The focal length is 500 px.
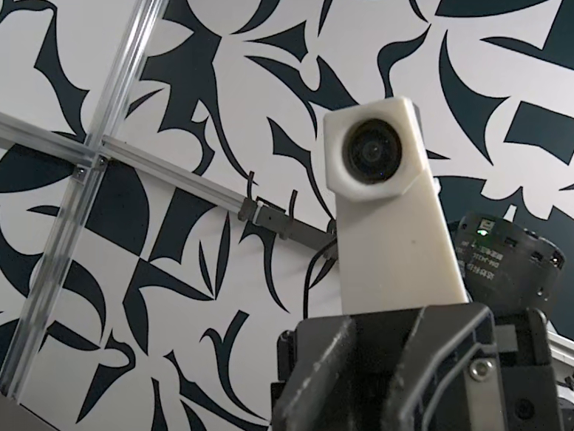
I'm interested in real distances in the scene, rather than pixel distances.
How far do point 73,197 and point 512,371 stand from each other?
891 mm

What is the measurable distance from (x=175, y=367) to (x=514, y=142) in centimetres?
63.5

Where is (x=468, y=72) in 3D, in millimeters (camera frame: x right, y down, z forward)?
(277, -198, 755)

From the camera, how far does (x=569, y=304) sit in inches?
26.33

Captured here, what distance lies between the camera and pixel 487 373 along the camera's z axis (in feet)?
0.474

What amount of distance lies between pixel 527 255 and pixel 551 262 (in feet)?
0.050

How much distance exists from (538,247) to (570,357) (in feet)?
1.653

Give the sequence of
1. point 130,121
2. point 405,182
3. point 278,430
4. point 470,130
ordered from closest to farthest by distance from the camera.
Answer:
point 278,430 < point 405,182 < point 470,130 < point 130,121

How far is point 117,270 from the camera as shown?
2.936ft

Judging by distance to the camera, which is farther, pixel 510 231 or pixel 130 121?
pixel 130 121

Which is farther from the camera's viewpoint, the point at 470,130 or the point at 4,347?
the point at 4,347

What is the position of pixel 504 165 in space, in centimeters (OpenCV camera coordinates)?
(32.1, -6.6, 72.1)

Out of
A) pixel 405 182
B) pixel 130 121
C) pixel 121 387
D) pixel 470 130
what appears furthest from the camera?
pixel 130 121

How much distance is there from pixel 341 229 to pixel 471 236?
0.314 ft

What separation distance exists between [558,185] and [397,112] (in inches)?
24.90

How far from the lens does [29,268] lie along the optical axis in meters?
0.895

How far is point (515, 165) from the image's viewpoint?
2.353ft

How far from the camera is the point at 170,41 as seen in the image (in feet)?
3.026

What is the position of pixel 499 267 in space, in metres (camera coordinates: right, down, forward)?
(0.106, 0.025, 0.239)

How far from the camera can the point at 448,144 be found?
0.750m

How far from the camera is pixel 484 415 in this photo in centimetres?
14.1

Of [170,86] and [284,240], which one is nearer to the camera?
[284,240]

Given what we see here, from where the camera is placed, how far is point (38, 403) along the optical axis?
2.975 ft
